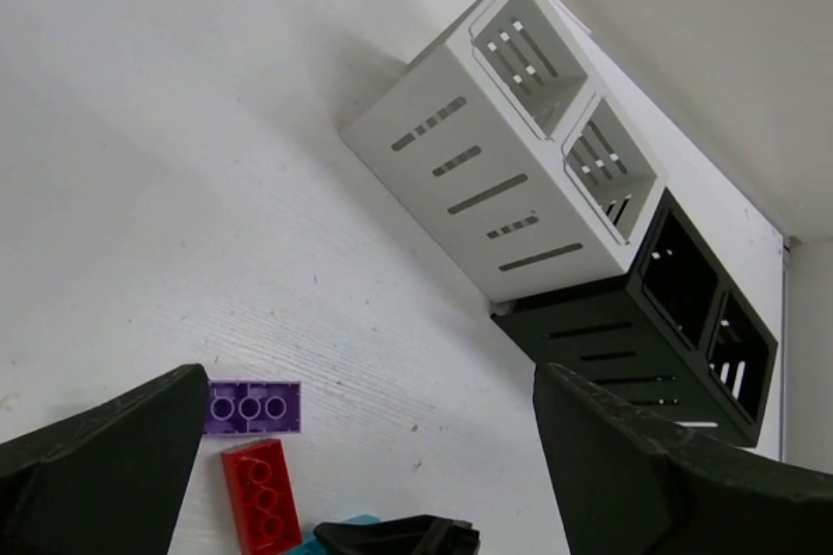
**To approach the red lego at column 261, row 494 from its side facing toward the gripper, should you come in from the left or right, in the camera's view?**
right

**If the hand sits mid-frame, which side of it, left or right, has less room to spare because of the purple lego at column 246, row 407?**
left

